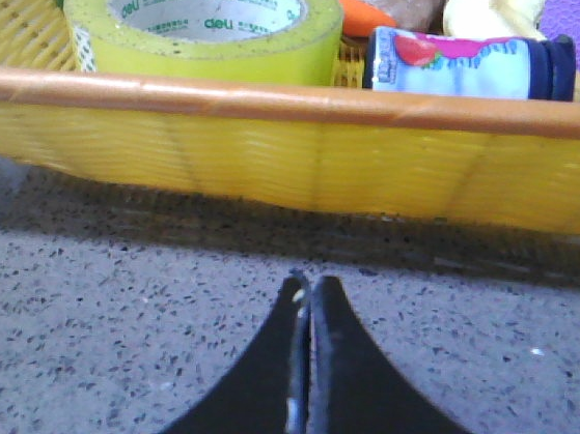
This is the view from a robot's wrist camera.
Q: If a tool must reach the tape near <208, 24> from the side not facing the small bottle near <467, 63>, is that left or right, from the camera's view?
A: left
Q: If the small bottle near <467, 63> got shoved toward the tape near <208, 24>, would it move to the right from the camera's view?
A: no
